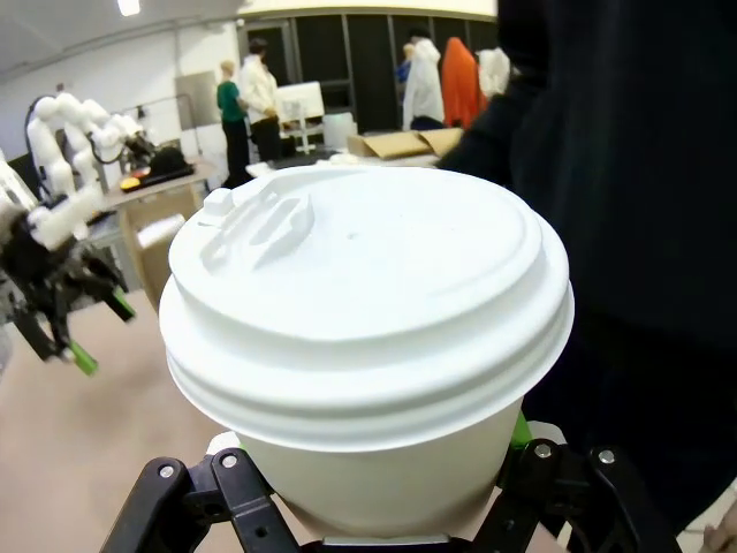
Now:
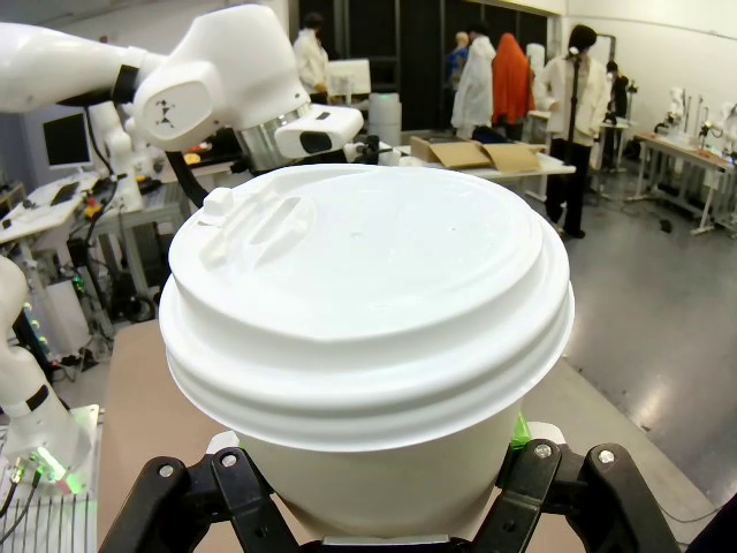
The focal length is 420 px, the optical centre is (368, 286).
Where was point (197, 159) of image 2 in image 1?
[136, 182]
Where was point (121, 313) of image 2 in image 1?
hidden
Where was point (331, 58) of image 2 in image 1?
[280, 83]
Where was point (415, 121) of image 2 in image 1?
hidden
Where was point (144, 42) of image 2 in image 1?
[98, 85]
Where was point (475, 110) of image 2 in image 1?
[424, 115]
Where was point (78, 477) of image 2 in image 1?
out of view
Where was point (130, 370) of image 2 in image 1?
[21, 365]
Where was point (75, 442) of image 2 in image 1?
out of view
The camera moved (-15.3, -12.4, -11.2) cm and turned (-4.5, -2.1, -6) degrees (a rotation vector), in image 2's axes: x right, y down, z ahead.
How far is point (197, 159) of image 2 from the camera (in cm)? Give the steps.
Match in image 1: (136, 182)
Lens distortion: too large to triangulate
Depth by eye ≈ 183.0 cm
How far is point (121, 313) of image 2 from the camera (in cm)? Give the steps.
Match in image 1: hidden, so can't triangulate
Depth by eye ≈ 218.8 cm
